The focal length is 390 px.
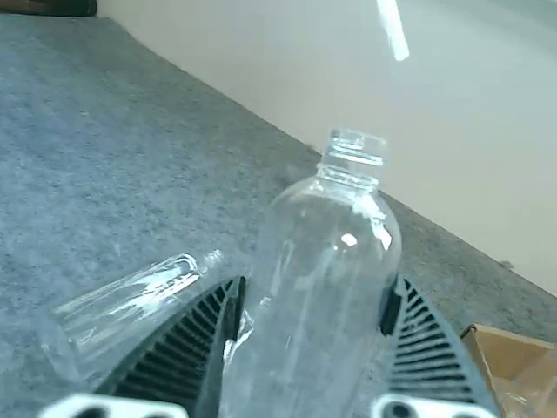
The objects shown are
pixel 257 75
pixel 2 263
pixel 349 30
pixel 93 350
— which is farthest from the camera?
pixel 257 75

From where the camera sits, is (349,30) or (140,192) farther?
(349,30)

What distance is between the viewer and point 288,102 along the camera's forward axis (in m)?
0.508

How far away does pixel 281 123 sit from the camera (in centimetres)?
52.3

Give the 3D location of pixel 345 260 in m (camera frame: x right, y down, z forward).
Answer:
(0.019, 0.017, 0.133)

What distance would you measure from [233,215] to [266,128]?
20.2 cm

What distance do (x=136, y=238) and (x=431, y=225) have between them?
314 millimetres

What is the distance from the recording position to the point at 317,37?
463 mm

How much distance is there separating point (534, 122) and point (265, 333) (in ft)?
1.166

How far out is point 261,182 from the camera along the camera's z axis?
1.323 feet

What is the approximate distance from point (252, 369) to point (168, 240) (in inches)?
6.71

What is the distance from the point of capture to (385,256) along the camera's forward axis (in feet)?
0.443

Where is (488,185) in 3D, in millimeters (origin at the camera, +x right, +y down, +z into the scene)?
(208, -25, 411)

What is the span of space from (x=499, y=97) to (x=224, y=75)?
1.134 ft

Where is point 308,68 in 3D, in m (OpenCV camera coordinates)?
(0.024, -0.172, 0.480)

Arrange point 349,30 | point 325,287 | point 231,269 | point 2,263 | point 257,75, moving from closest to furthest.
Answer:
point 325,287, point 2,263, point 231,269, point 349,30, point 257,75

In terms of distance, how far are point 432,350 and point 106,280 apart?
8.24 inches

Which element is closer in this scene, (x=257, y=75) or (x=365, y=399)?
(x=365, y=399)

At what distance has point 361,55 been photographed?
0.441 metres

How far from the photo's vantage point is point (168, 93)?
497 millimetres

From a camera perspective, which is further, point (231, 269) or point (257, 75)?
point (257, 75)

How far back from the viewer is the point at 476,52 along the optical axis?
38.1 cm

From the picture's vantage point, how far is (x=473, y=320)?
336 mm
